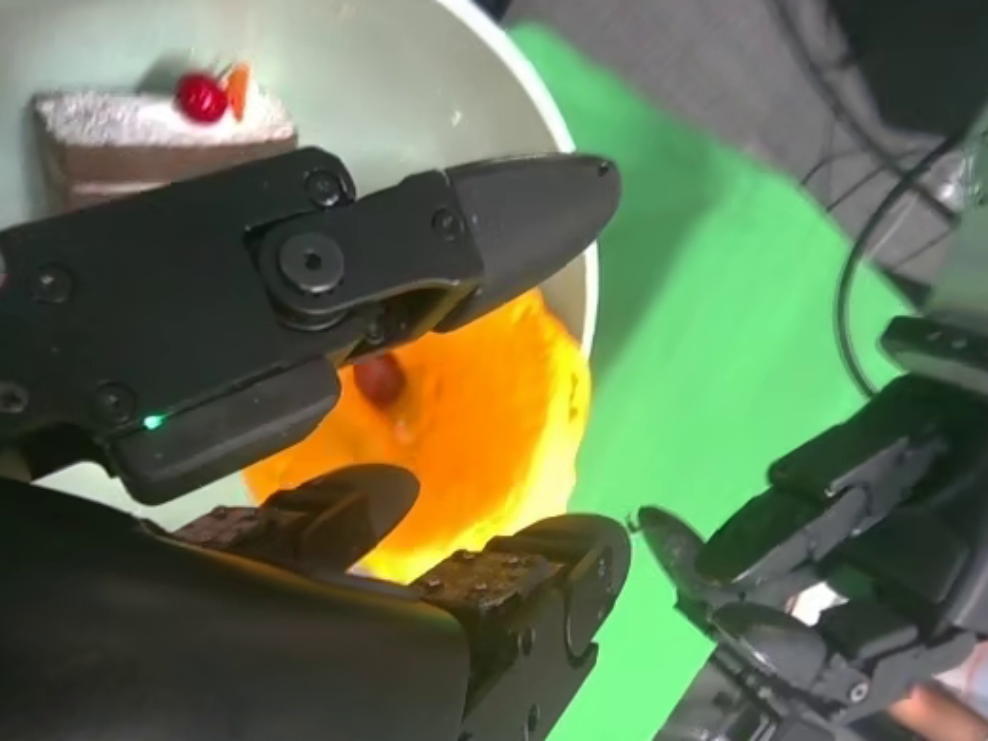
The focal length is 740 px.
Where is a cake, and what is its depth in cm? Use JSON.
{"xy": [109, 143], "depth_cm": 18.4}
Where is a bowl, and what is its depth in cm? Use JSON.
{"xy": [405, 86], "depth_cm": 20.0}
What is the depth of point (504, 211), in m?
0.094
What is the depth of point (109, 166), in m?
0.186
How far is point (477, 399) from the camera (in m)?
0.204
